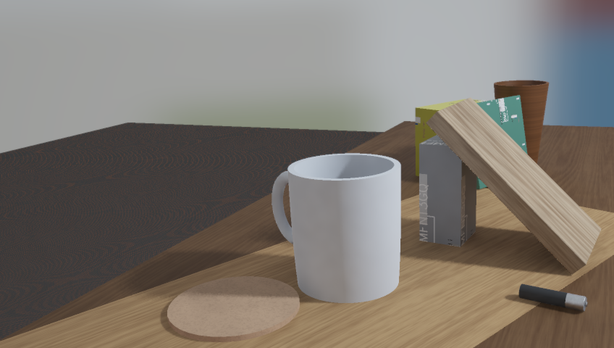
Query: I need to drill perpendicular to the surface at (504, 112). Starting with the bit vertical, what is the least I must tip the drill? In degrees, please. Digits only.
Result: 79
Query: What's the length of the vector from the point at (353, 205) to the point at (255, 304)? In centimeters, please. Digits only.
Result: 10.4
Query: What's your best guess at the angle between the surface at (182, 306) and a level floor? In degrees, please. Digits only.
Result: 0
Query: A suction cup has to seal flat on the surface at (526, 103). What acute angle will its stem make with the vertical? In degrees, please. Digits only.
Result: 85
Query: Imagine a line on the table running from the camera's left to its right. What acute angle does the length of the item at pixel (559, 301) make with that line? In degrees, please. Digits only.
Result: 35
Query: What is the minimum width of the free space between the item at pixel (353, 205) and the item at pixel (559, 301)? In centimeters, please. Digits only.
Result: 8.9
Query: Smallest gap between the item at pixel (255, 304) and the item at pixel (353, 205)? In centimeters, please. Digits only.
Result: 0.7
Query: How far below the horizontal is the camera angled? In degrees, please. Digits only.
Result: 14
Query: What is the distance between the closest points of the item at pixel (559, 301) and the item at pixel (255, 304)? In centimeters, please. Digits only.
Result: 16.0
